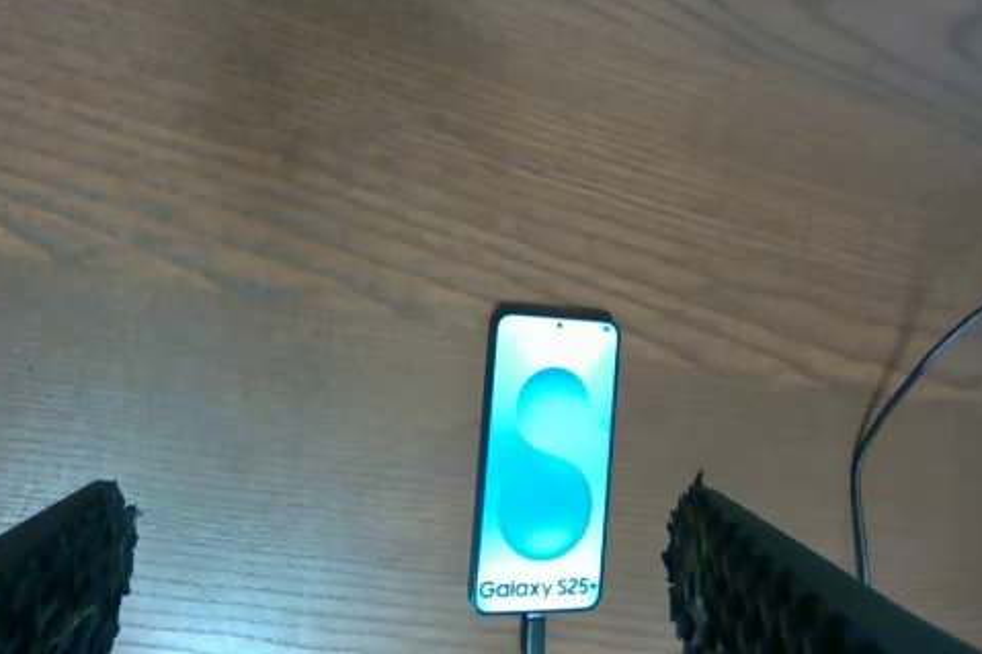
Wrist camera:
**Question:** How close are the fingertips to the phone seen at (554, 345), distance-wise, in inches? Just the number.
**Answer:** 10.7

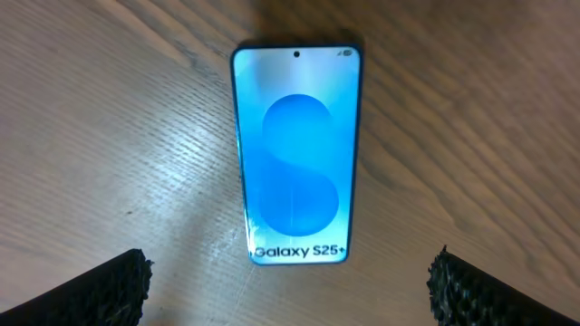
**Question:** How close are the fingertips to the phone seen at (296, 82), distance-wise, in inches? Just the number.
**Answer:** 4.3

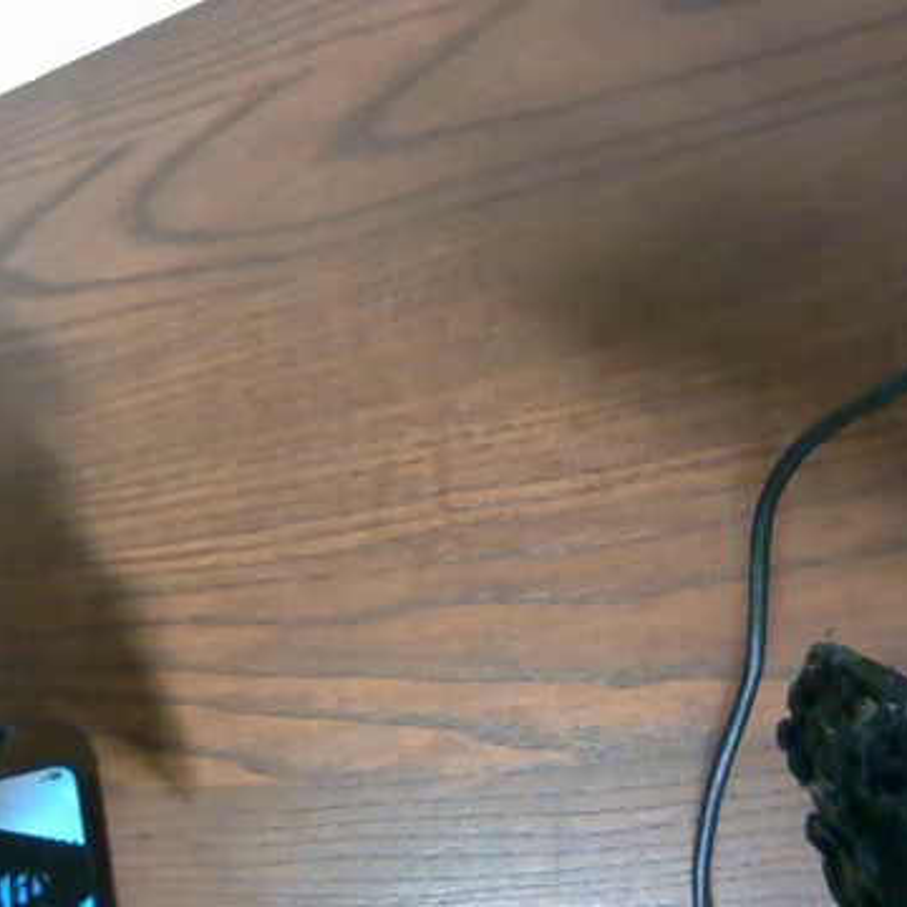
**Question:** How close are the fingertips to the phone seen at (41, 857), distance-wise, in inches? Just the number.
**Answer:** 9.0

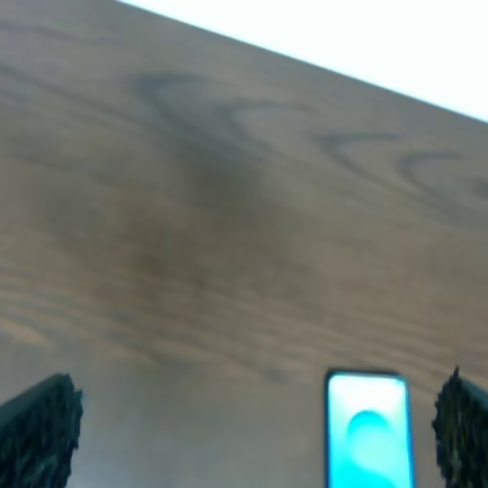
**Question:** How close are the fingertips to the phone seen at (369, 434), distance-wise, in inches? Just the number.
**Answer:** 11.8

